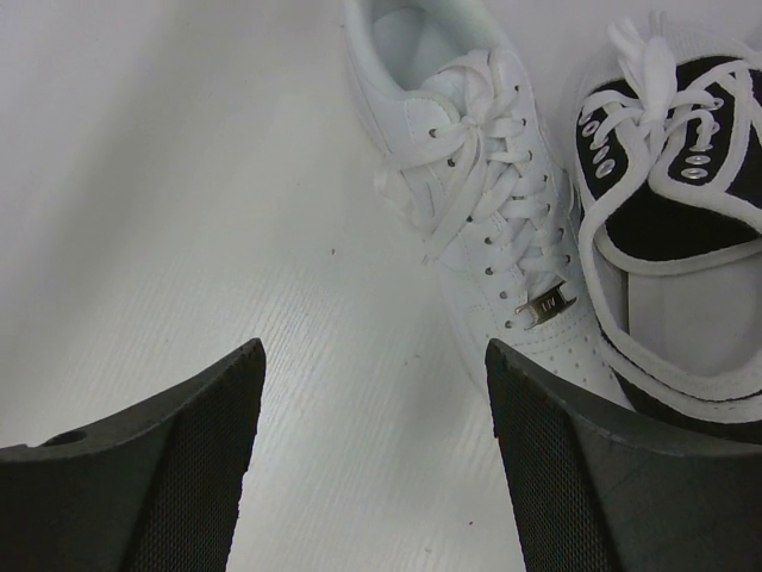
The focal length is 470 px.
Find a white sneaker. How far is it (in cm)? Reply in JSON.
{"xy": [437, 76], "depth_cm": 19.7}
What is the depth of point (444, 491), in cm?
26.5
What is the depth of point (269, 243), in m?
0.297
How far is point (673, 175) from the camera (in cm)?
18.2
